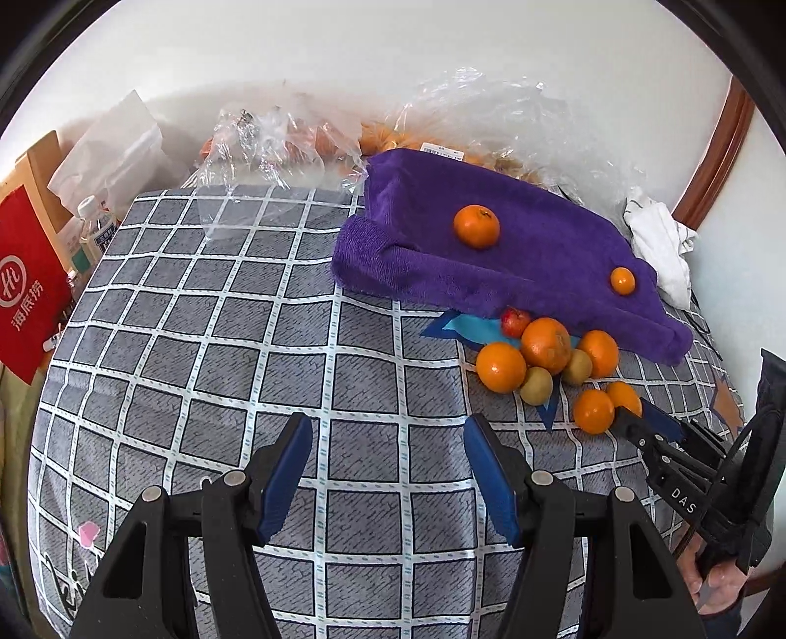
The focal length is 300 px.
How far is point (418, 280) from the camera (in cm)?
20.2
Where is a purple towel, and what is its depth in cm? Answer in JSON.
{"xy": [555, 256], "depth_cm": 29.1}
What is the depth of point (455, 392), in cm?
18.1
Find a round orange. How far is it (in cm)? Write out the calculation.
Pixel: (500, 367)
Opposite edges: (490, 343), (512, 391)
Apparent size = sqrt((512 - 490)^2 + (391 - 343)^2) = 53 px
Actual size: about 3.3 cm
Depth = focal length * actual size / apparent size = 300 * 3.3 / 53 = 18.7 cm
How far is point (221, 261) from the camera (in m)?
0.211
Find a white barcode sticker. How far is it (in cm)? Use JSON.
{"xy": [454, 154], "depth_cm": 33.8}
